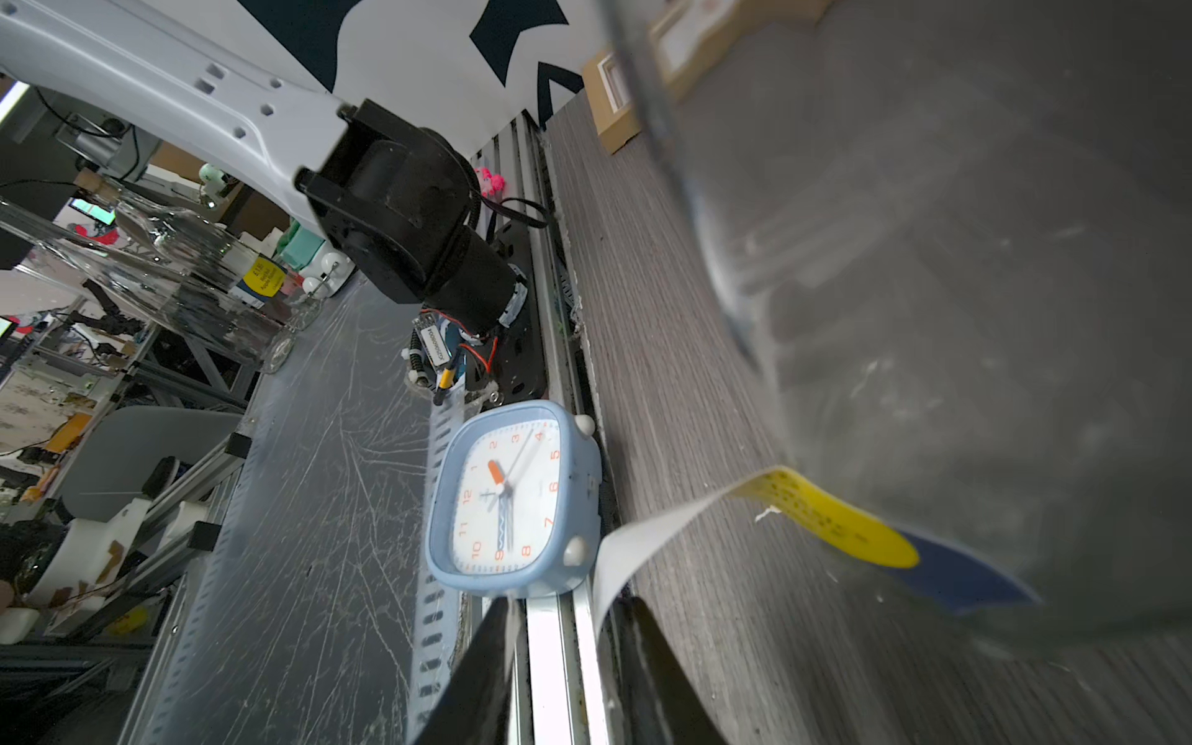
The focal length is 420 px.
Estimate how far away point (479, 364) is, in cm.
31.7
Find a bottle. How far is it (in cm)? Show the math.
Position in the image: (176, 301)
Edges: (129, 307), (151, 260)
Size in the image = √((151 − 129)² + (307 − 260)²) = 52 px
Physical size ≈ 6.9 cm
Depth = focal length × physical size ÷ size in the image = 420 × 6.9 ÷ 52 = 55.7 cm
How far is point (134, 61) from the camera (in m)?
0.216
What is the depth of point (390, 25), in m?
0.453
